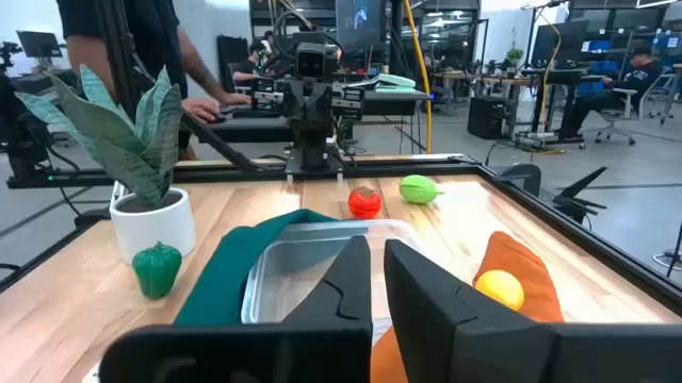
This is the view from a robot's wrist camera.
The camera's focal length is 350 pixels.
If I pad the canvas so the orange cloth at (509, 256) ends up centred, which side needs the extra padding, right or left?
right
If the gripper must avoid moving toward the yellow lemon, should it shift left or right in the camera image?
left
